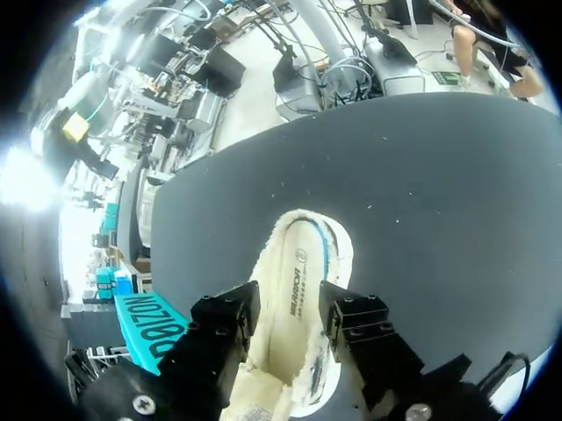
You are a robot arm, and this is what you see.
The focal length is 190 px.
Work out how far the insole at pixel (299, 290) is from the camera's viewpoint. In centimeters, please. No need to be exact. Around 14 cm
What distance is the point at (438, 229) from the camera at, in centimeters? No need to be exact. Around 13 cm
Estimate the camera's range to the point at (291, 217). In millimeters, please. Around 162 mm
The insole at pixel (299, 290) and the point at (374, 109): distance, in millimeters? Around 215 mm
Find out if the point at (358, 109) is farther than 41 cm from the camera No
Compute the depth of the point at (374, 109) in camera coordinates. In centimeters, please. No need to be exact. Around 18 cm
